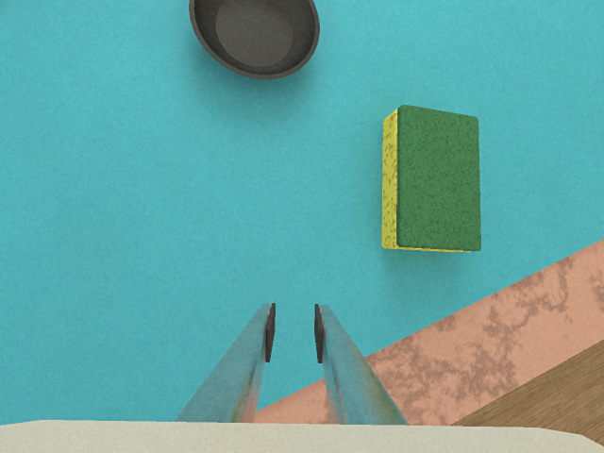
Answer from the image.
[INFO] the sponge seen at (x=430, y=181) depth from viewpoint: 218 mm.
[INFO] the spot at pixel (x=573, y=247) vs the bowl seen at (x=257, y=34) closest: The bowl seen at (x=257, y=34).
[INFO] farther from camera (the spot at pixel (x=41, y=410) vs the spot at pixel (x=501, y=394)): The spot at pixel (x=501, y=394).
